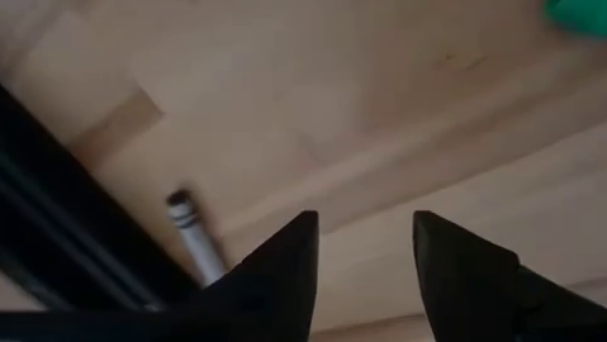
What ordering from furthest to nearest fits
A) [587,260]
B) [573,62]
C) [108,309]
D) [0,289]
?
1. [0,289]
2. [108,309]
3. [587,260]
4. [573,62]

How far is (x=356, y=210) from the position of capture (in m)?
0.147

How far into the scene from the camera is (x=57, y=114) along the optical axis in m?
0.165

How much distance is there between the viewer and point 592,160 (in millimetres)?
112

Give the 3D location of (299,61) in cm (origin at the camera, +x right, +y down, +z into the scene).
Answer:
(-0.1, -3.3, 12.3)

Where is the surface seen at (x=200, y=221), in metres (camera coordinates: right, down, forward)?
(-0.042, 0.020, 0.173)

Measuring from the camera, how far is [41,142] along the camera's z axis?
0.558 ft

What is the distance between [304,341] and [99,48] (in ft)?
0.388

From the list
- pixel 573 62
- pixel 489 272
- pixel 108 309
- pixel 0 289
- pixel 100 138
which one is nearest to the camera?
pixel 489 272

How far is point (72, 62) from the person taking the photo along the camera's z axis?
0.490 ft

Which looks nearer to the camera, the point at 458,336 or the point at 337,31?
the point at 458,336

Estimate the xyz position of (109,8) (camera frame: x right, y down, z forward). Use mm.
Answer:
(-61, -52, 133)

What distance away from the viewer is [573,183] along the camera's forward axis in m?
0.117

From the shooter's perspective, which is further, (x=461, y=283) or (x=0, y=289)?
(x=0, y=289)

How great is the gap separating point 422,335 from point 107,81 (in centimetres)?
15.8

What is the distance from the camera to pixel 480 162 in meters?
0.123

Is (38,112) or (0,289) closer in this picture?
(38,112)

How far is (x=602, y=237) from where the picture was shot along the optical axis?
12.3 centimetres

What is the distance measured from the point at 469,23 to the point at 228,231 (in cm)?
11.9

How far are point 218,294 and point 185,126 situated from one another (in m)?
0.097

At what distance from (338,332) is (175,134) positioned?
0.367ft

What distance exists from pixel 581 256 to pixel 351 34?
0.342ft

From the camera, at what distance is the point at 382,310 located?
17.1 cm
